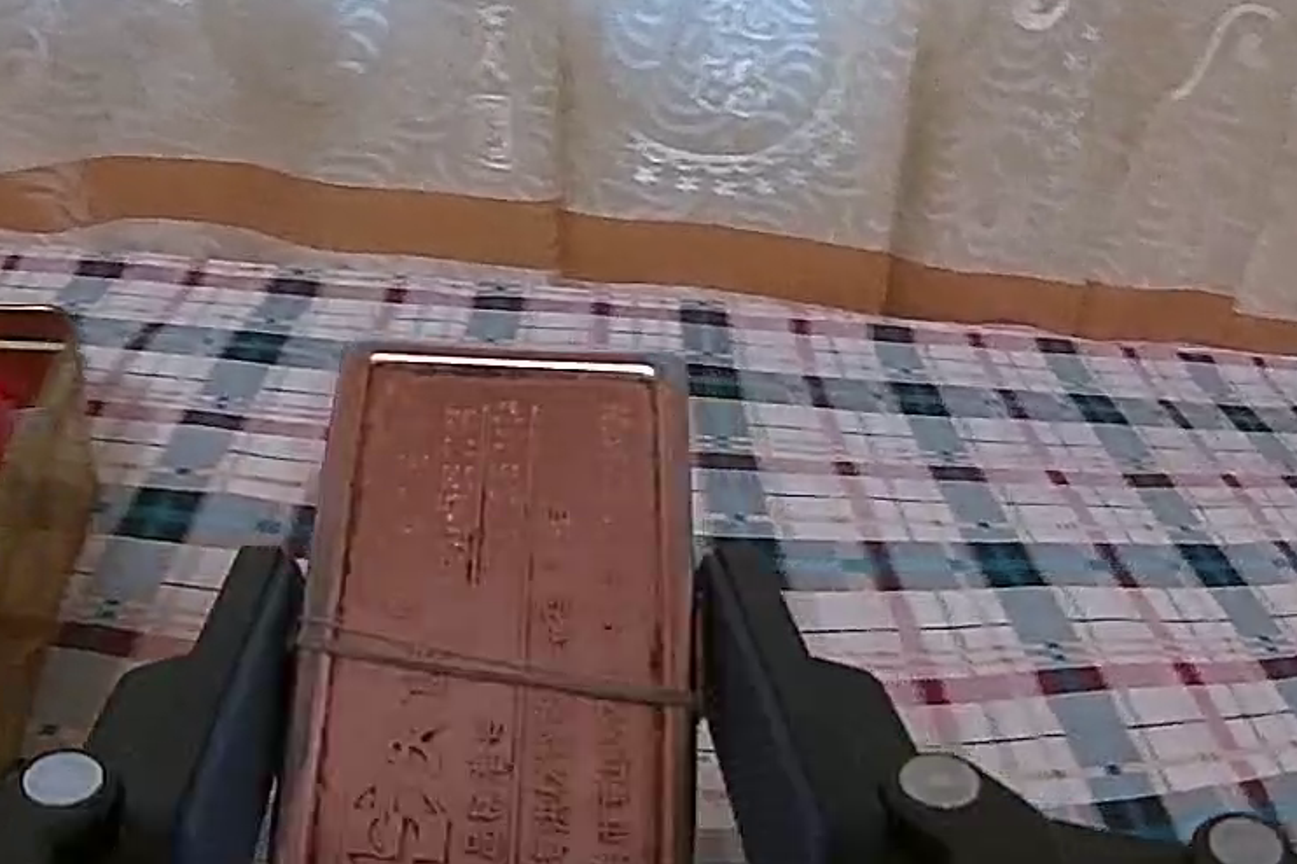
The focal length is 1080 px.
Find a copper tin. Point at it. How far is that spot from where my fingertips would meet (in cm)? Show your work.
Where the fingertips would meet: pixel (501, 593), depth ≈ 12.9 cm
Copper tin: pixel (464, 831), depth ≈ 9.4 cm
Forward = object depth - fingertip depth = 9.4 - 12.9 = -3.5 cm
Right of the fingertips ≈ -0.4 cm
Down from the fingertips ≈ 1.5 cm
Straight-line distance = √(forward² + right² + down²) = √((-3.5)² + (-0.4)² + 1.5²) = 3.8 cm
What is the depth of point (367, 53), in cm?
43.1
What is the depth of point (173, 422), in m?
0.338
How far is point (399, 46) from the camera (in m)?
0.427
